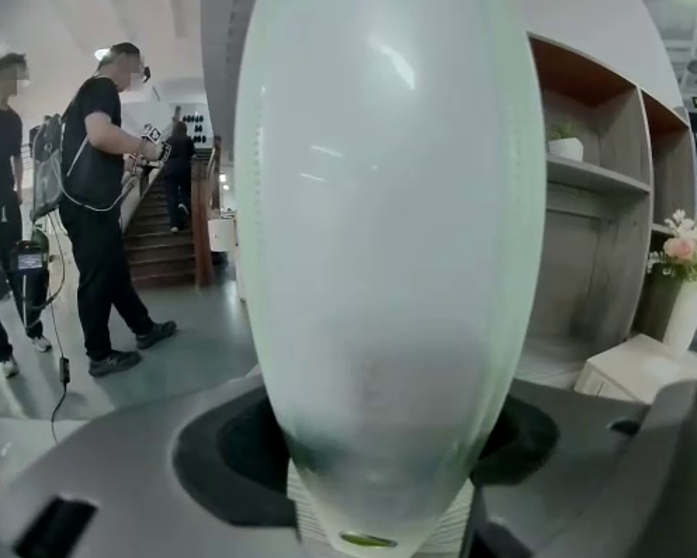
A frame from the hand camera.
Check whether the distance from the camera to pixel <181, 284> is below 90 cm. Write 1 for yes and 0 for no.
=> 0
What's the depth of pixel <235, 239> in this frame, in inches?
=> ~56.0 in
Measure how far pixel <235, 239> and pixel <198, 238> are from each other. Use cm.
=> ~100.1 cm
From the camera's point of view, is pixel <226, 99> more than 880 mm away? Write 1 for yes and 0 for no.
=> 1
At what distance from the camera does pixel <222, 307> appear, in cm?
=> ~168.1 cm
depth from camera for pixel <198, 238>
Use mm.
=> ~2016 mm
